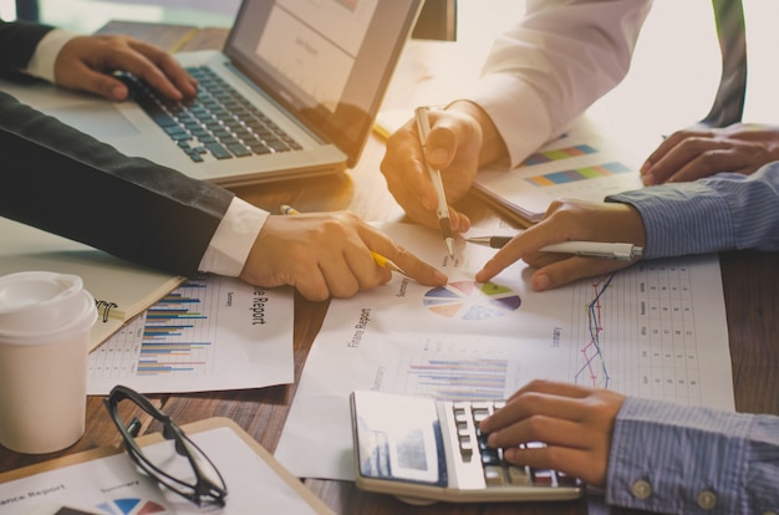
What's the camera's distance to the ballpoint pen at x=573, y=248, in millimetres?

1306mm

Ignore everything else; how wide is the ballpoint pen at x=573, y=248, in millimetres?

9mm

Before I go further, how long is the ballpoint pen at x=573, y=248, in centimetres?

15.0cm

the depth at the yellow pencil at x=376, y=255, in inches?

51.4in

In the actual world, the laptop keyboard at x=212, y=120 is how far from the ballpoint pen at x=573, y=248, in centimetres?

46.6cm

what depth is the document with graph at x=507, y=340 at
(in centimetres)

121.2cm

